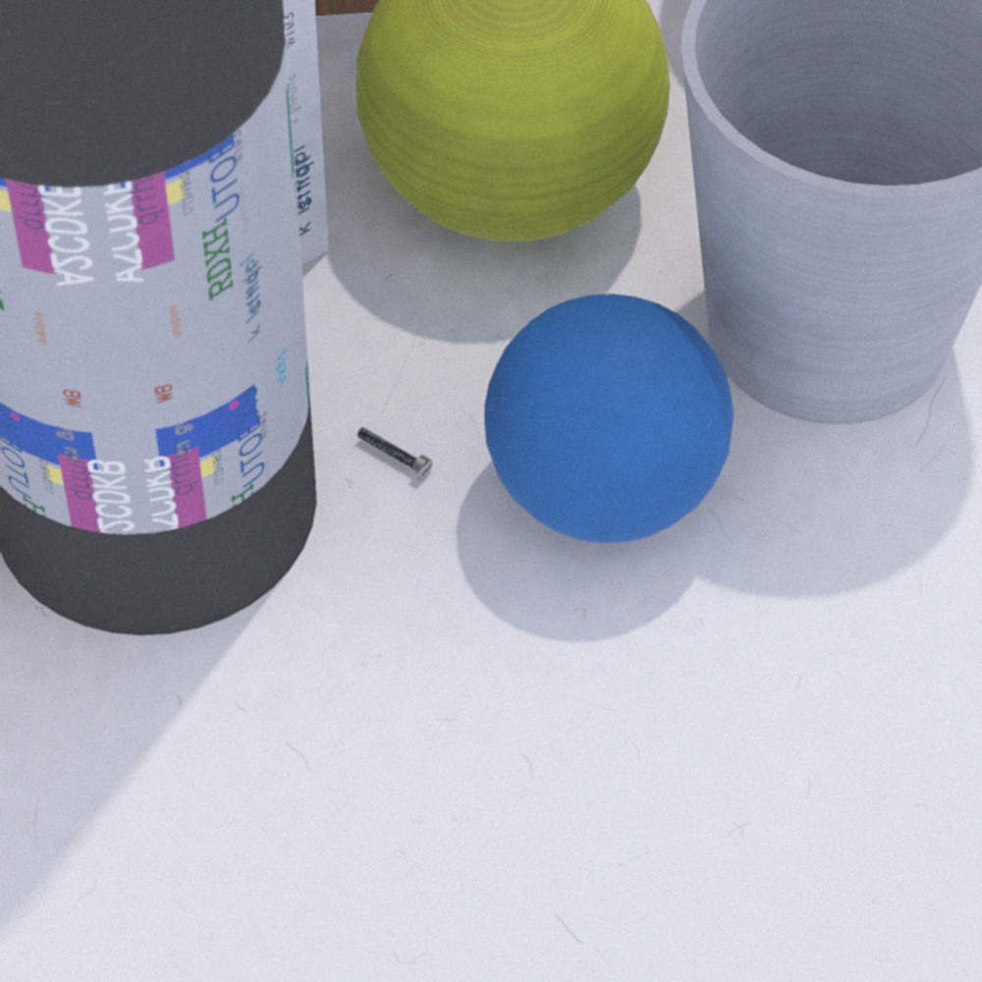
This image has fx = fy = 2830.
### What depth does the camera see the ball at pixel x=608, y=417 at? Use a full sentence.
The ball at pixel x=608, y=417 lies at roughly 61.5 cm from the camera.

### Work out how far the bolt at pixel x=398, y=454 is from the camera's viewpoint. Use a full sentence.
In this image, the depth of the bolt at pixel x=398, y=454 is roughly 66.7 cm.

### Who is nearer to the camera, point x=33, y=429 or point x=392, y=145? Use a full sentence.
Of point x=392, y=145 and point x=33, y=429, the one nearer the lens is point x=33, y=429.

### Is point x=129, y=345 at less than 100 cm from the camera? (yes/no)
Yes

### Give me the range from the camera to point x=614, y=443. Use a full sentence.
Point x=614, y=443 is at a depth of 61.5 cm.

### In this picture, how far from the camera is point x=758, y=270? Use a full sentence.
The estimated depth of point x=758, y=270 from the camera is 63.5 cm.

